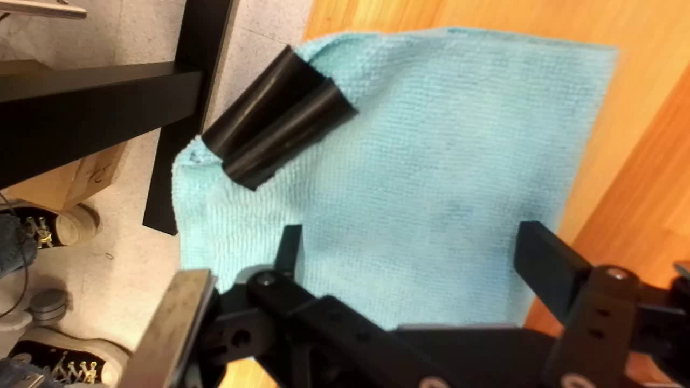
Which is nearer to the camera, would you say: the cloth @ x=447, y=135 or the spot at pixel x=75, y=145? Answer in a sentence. The cloth @ x=447, y=135 is closer to the camera.
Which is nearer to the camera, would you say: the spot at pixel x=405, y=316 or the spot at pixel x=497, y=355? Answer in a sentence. The spot at pixel x=497, y=355 is closer to the camera.
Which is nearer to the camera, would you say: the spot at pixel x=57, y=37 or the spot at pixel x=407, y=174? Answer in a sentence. The spot at pixel x=407, y=174 is closer to the camera.
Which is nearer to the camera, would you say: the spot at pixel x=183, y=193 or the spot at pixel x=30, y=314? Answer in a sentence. The spot at pixel x=183, y=193 is closer to the camera.
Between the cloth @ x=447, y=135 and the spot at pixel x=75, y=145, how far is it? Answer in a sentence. I'd say 415 millimetres.
